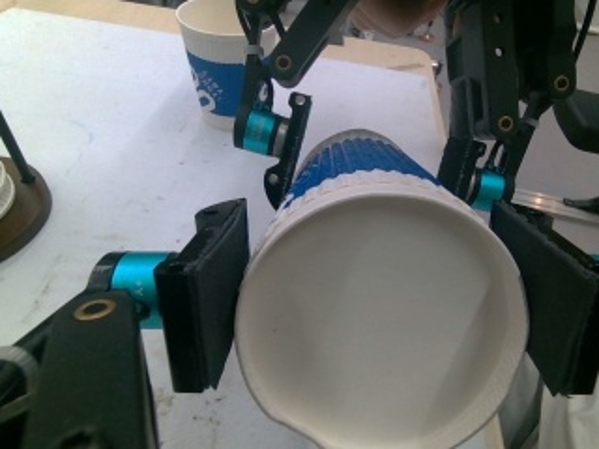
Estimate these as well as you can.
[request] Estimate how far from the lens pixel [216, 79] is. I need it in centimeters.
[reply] 33.0 centimetres.
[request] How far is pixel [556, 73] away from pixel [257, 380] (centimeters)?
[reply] Roughly 13.1 centimetres.
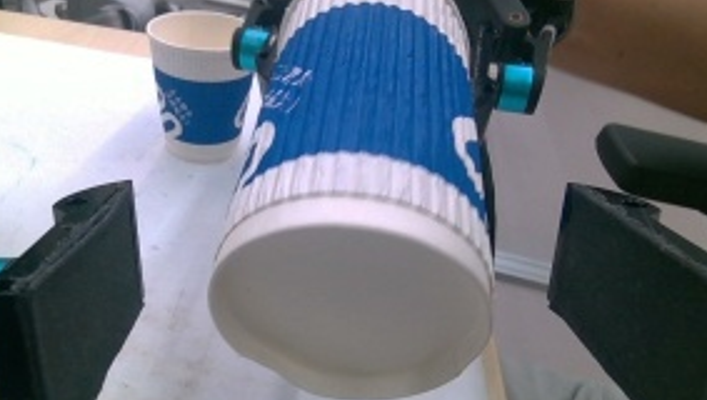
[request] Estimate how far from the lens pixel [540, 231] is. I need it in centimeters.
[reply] 162.8 centimetres.
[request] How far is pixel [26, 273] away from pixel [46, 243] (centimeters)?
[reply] Roughly 1.0 centimetres.
